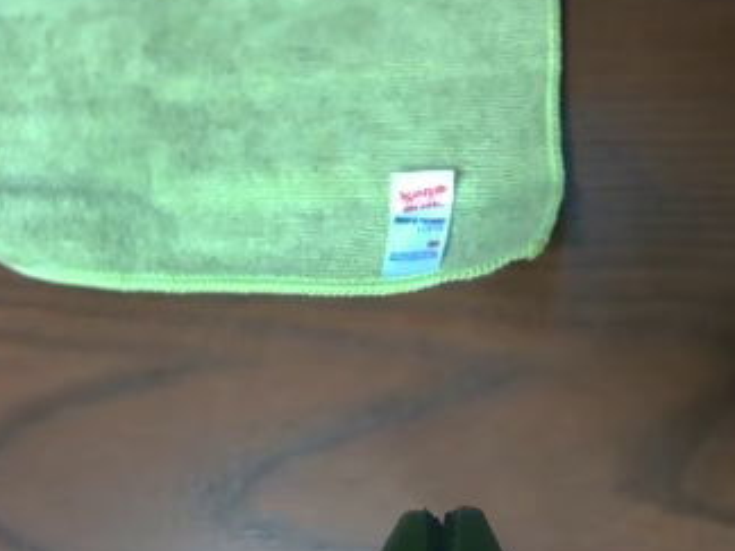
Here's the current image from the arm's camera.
Prompt: Let me know the depth of the surface at [384, 128].
Response: Maybe 25.6 cm.

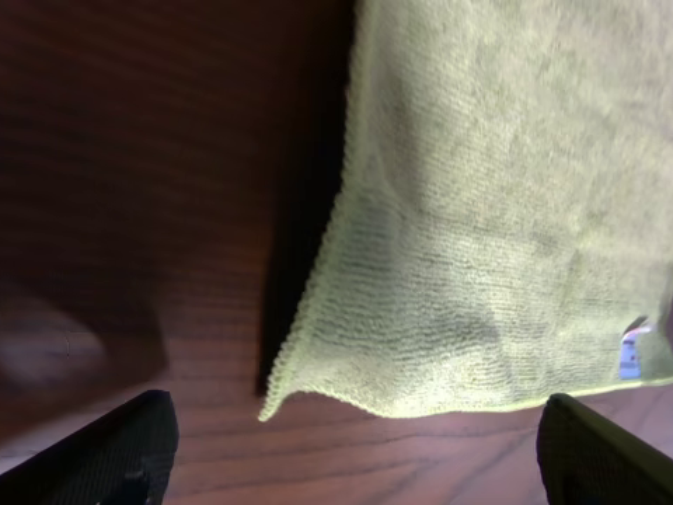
Prompt: Let me know the depth of the surface at [163, 125].
Response: Maybe 9.5 cm.

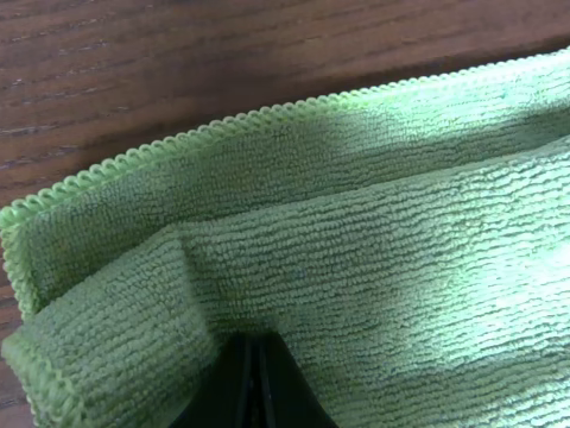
Prompt: Let me know the depth of the surface at [206, 410].
Response: Maybe 5.8 cm.

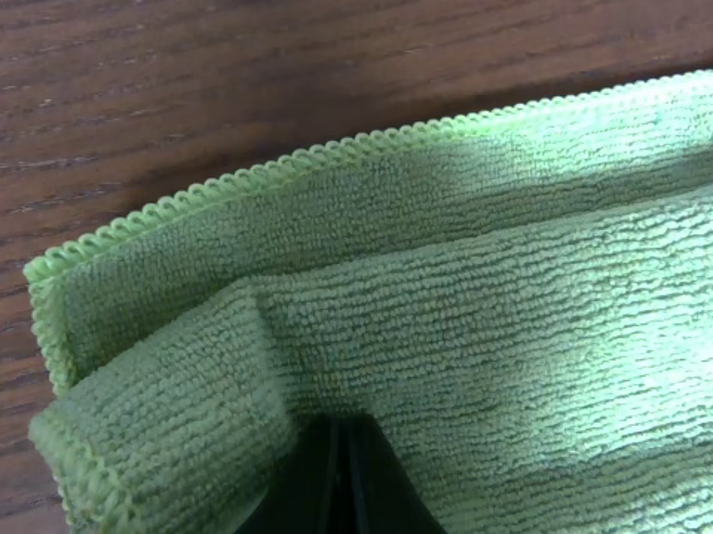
Prompt: Let me know the depth of the surface at [52, 340].
Response: Maybe 8.4 cm.

